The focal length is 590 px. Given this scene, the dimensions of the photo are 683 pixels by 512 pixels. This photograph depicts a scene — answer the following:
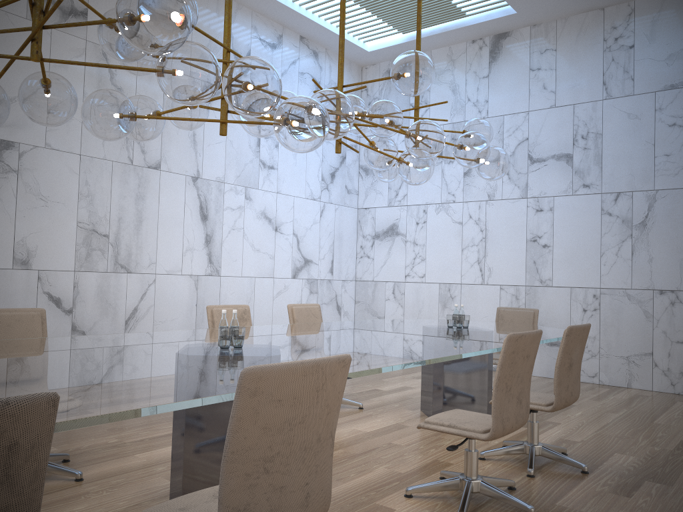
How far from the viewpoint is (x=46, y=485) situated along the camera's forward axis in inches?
135

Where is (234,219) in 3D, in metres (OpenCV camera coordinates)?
(-1.46, -0.50, 8.05)

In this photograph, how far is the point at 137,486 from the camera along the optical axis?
11.3 ft

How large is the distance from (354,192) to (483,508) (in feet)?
24.2

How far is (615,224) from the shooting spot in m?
7.67

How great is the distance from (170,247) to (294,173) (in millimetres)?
2521

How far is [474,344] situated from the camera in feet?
13.2

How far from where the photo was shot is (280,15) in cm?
843

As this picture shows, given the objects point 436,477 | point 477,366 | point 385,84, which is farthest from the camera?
point 385,84

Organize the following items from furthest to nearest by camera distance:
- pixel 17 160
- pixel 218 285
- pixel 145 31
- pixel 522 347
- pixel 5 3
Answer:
pixel 218 285
pixel 17 160
pixel 522 347
pixel 5 3
pixel 145 31

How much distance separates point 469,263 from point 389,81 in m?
3.43

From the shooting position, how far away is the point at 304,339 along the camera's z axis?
4027mm

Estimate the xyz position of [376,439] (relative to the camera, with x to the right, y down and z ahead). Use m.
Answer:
(0.28, 1.44, 4.65)

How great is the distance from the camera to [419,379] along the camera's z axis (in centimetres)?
762

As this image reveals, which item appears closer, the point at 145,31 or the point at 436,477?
the point at 145,31

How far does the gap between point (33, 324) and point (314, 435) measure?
2.73 m

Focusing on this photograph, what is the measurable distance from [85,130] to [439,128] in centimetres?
417

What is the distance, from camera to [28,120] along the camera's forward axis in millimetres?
5914

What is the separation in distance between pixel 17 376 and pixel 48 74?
1.60 meters

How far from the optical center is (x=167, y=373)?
8.02ft

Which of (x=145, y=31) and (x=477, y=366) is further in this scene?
(x=477, y=366)

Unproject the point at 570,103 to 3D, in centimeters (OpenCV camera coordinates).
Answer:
(314, -209, 811)

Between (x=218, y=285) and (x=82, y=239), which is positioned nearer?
(x=82, y=239)
